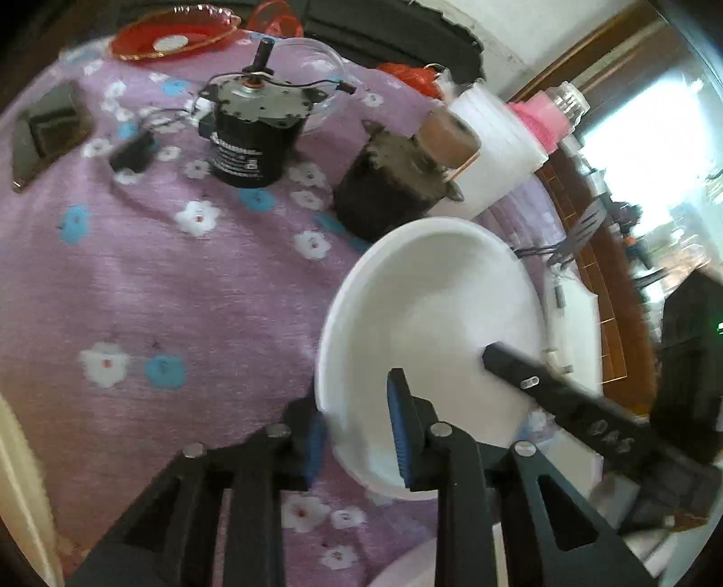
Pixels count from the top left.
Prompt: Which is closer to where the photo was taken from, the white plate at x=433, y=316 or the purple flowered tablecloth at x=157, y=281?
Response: the purple flowered tablecloth

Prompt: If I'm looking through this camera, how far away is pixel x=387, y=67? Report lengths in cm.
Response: 65.9 cm

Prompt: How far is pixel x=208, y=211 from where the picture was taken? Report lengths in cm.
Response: 13.5 cm

